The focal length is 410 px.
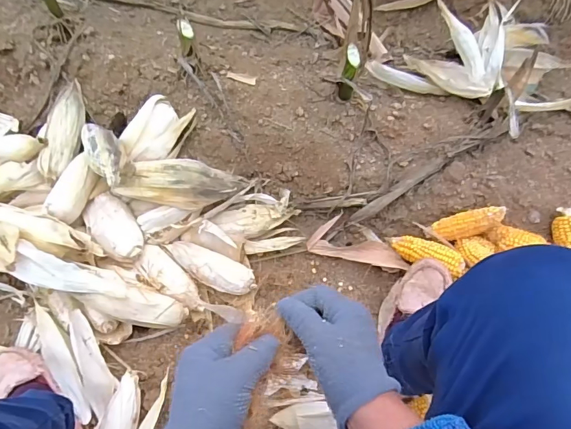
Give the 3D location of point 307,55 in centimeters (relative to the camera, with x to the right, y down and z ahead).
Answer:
(5.5, -39.3, 101.4)

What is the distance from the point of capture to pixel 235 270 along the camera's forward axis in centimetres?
73.8

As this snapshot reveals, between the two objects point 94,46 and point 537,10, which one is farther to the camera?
point 537,10

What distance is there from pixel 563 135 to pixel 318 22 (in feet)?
2.059

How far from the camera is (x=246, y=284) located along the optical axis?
733mm

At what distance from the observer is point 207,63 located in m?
0.878

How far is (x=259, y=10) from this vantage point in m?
1.077

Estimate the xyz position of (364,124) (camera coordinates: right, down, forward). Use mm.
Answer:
(154, -175, 803)

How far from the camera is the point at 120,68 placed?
876 mm

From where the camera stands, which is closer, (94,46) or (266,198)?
(266,198)

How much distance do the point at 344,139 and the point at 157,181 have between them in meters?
0.363

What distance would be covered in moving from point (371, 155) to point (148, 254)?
45.7 centimetres

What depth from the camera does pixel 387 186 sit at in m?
0.771

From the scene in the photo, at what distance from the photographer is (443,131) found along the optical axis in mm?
815

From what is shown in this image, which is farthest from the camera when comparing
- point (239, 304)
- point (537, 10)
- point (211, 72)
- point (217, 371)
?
point (537, 10)

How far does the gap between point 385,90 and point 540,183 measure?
1.215 feet

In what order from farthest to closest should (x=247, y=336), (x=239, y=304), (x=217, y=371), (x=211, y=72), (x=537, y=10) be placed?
1. (x=537, y=10)
2. (x=211, y=72)
3. (x=239, y=304)
4. (x=247, y=336)
5. (x=217, y=371)

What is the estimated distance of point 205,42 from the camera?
1.023 metres

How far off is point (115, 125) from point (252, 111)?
289 mm

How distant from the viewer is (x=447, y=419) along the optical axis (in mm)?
286

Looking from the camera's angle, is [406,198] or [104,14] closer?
[406,198]

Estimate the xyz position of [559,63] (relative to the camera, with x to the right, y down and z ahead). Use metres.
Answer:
(0.621, -0.342, 0.929)

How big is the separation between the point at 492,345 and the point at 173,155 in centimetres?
66.8
